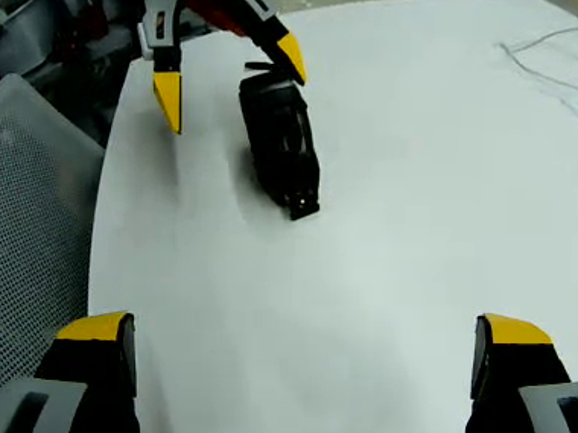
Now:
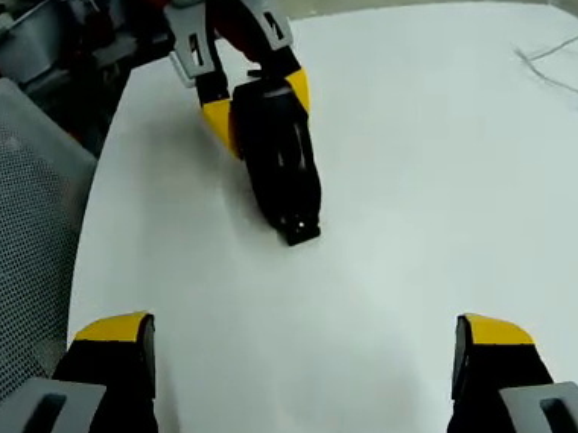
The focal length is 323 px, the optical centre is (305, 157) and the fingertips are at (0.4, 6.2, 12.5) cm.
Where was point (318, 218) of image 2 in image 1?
[318, 196]
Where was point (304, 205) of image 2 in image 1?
[305, 185]
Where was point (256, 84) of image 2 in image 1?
[260, 77]
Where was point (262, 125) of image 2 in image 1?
[266, 114]
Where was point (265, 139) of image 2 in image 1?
[268, 126]
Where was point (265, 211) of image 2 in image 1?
[270, 193]
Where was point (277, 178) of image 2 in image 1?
[280, 162]
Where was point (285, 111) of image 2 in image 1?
[286, 101]
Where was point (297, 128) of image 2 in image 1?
[299, 117]
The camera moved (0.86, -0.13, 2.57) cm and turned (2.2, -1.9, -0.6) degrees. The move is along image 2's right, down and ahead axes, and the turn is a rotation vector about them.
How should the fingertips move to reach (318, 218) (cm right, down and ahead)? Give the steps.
In image 1: (318, 196)
Lens distortion: small
Without the rotation = (318, 196) rotated by (-2.2, 1.9, 0.6) degrees = (328, 209)
Disparity in x = 328 - 318 = 10 px
Pixels from centre = 328 - 305 = 23 px
Depth = (focal length * move right - pixels from centre * move ahead) / disparity = (323 * 0.86 - 23 * 2.57) / 10 = (277.78 - 59.11) / 10 = 218.67 / 10 = 21.9 cm
Right of the camera = (x - centre x) * depth / focal length = (318 - 305) * 21.9 / 323 = 0.9 cm
Down from the camera = (y - centre y) * depth / focal length = (218 - 157) * 21.9 / 323 = 4.1 cm
From the fingertips = (right, down, depth) - fingertips = (0.9, 4.1, 21.9) - (0.4, 6.2, 12.5) = (0.5, -2.1, 9.4) cm
Would closing now pinch that exact spot? no
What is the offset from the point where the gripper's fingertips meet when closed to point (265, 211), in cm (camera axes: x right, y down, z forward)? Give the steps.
In image 1: (270, 193)
Lens distortion: small
Without the rotation = (270, 193) rotated by (-2.2, 1.9, 0.6) degrees = (280, 205)
Disparity in x = 280 - 265 = 15 px
Pixels from centre = 280 - 305 = -25 px
Depth = (focal length * move right - pixels from centre * move ahead) / disparity = (323 * 0.86 - (-25) * 2.57) / 15 = (277.78 - (-64.25)) / 15 = 342.03 / 15 = 22.8 cm
Right of the camera = (x - centre x) * depth / focal length = (265 - 305) * 22.8 / 323 = -2.8 cm
Down from the camera = (y - centre y) * depth / focal length = (211 - 157) * 22.8 / 323 = 3.8 cm
From the fingertips = (right, down, depth) - fingertips = (-2.8, 3.8, 22.8) - (0.4, 6.2, 12.5) = (-3.2, -2.4, 10.3) cm
Would closing now pinch that exact spot? no
